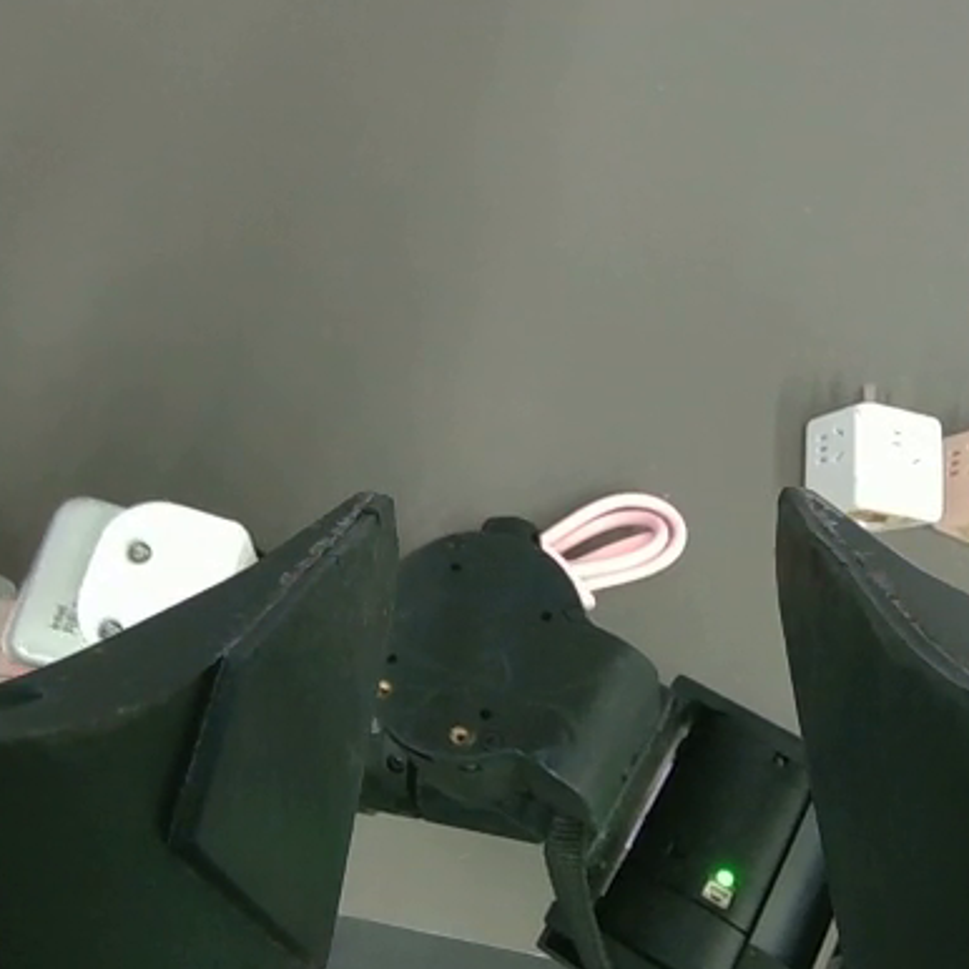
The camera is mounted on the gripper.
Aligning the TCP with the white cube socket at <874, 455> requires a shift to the right.
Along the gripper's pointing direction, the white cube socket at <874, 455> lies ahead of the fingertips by 22.6 cm.
